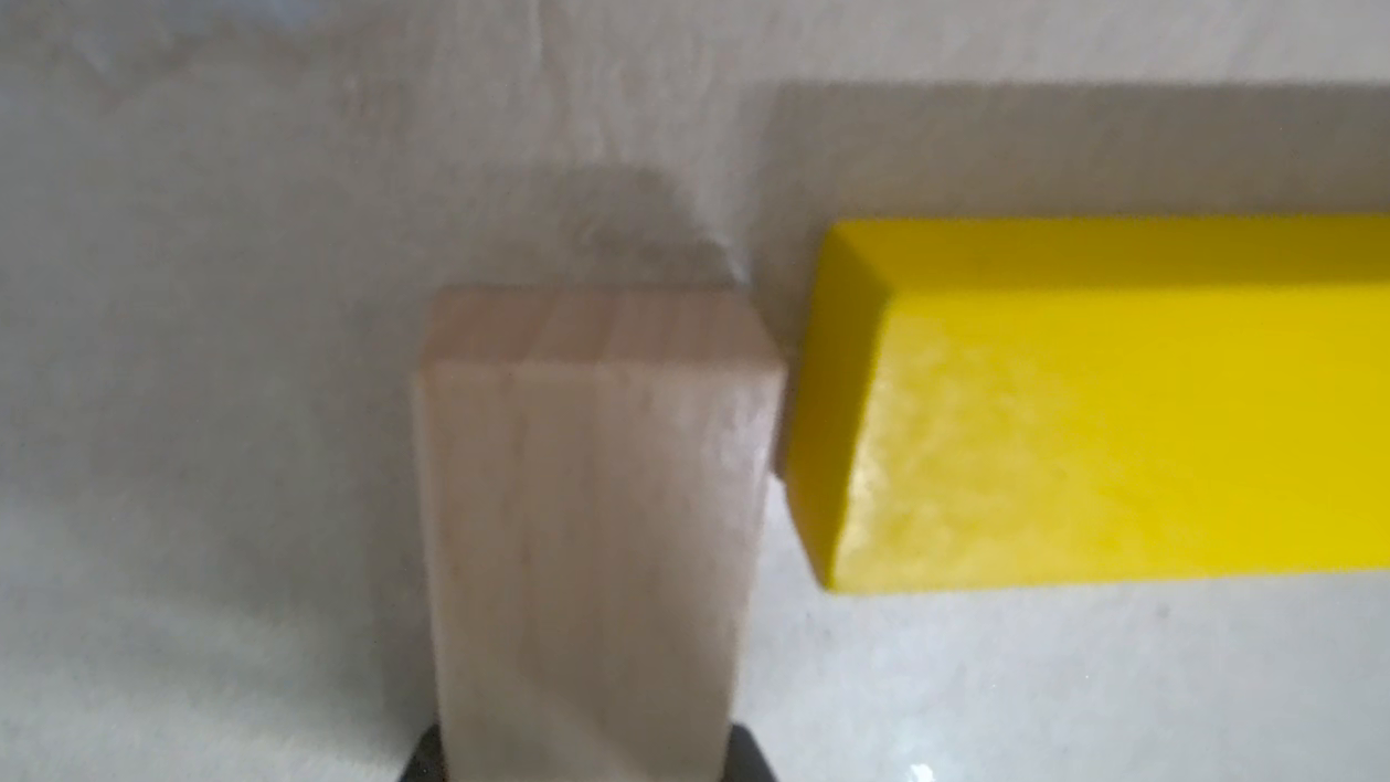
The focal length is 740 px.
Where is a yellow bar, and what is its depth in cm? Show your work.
Location: (1286, 392)
Opposite edges: (1235, 218), (1239, 573)
Size in pixels = sqrt((1239 - 1235)^2 + (573 - 218)^2) = 355 px
Physical size: about 2.9 cm
Distance = focal length * physical size / size in pixels = 740 * 2.9 / 355 = 6.0 cm
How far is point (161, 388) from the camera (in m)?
0.067
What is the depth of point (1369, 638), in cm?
9.3
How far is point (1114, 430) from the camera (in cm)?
6.0
